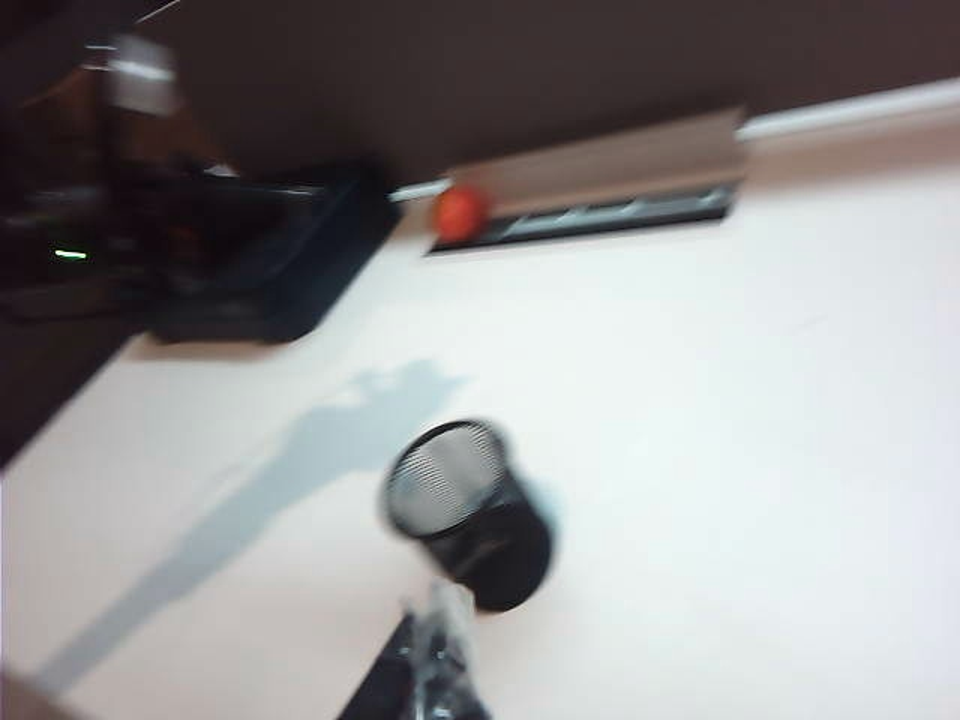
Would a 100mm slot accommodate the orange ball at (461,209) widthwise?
Yes.
